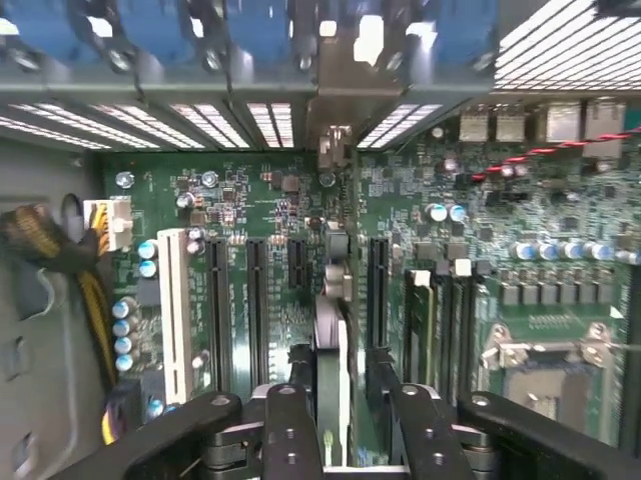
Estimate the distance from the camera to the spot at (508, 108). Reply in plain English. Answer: In camera coordinates, the spot at (508, 108) has a depth of 18.3 centimetres.
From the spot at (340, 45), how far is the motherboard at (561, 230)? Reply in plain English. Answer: The spot at (340, 45) and the motherboard at (561, 230) sit about 17.6 centimetres from each other.
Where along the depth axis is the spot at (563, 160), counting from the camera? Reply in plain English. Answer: The z-distance from the camera to the spot at (563, 160) is 20.2 centimetres.
